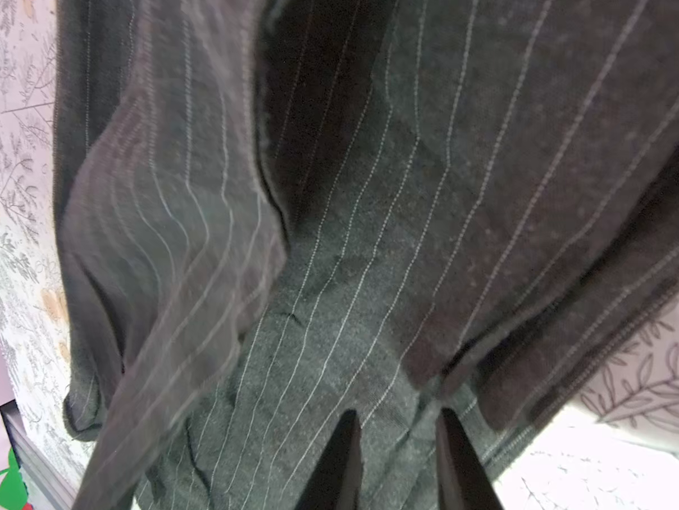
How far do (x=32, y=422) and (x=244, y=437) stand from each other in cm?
47.1

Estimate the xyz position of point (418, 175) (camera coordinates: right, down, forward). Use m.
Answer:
(0.019, -0.018, 0.088)

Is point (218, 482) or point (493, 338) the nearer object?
point (493, 338)

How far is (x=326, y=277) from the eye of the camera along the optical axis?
12.5 centimetres

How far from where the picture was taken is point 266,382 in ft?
0.54

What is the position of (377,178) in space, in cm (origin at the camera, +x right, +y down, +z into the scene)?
(1.0, -1.9, 9.7)

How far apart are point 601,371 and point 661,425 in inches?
0.64

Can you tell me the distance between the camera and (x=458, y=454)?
0.251 ft

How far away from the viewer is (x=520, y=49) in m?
0.06

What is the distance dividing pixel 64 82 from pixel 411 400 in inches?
8.88

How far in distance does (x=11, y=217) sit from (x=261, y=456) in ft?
1.03

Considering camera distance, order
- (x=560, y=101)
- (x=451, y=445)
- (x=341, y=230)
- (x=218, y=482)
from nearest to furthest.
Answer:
(x=560, y=101)
(x=451, y=445)
(x=341, y=230)
(x=218, y=482)

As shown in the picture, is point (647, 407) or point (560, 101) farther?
point (647, 407)

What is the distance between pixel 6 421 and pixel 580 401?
735mm

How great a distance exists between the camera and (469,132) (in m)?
0.07

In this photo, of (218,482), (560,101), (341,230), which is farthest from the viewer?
(218,482)

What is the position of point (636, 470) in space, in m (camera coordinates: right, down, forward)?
(0.074, 0.050, 0.088)

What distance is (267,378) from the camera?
164mm

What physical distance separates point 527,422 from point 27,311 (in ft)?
1.49

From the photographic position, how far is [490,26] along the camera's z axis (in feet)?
0.19

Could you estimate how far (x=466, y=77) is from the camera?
6.4 centimetres

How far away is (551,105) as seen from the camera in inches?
2.21

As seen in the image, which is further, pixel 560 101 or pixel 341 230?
pixel 341 230
